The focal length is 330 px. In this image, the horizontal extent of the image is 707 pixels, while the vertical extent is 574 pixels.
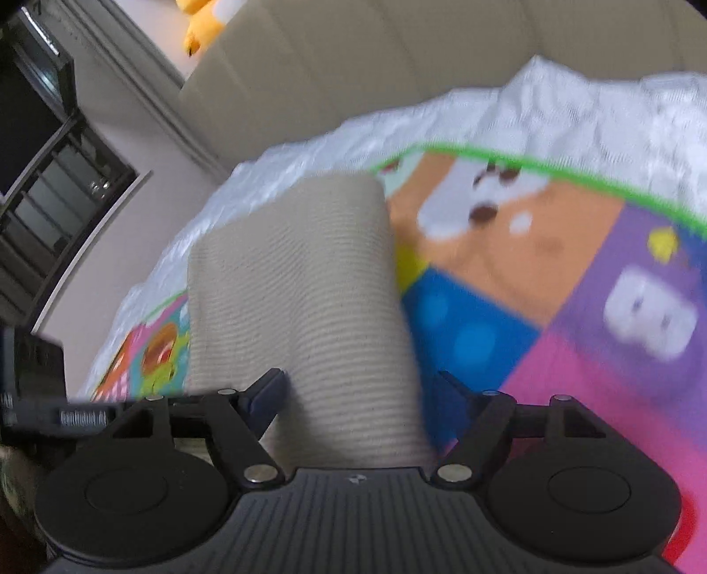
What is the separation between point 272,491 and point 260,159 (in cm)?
78.4

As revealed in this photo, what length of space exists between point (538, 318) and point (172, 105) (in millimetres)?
1763

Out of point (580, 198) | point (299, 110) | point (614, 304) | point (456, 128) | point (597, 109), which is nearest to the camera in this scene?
point (614, 304)

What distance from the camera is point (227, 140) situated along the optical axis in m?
0.759

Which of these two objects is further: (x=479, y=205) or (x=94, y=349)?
(x=94, y=349)

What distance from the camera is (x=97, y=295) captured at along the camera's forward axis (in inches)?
48.88

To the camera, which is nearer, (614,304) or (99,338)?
(614,304)

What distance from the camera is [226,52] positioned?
49.6cm

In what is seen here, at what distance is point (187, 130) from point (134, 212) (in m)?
0.477

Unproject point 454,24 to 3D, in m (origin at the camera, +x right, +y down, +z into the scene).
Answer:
(0.113, -0.332, 0.286)

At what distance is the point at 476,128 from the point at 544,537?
1.148ft

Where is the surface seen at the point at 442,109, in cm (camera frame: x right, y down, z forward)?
(10.3, -23.8, 35.9)

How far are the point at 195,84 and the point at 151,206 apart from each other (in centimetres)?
96.8

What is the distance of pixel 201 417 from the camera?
0.077 metres

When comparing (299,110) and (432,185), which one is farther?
(299,110)

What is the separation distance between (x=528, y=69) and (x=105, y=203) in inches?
68.78

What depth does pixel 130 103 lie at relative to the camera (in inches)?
45.64

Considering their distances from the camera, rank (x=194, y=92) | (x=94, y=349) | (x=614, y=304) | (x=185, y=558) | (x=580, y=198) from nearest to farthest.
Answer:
(x=185, y=558)
(x=614, y=304)
(x=580, y=198)
(x=194, y=92)
(x=94, y=349)

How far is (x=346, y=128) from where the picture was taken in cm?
49.6

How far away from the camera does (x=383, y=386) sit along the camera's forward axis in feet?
0.399

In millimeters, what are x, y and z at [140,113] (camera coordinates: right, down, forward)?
(-1112, -944, 1212)

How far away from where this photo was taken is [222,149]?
0.811 meters

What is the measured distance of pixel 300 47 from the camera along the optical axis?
42.3 centimetres
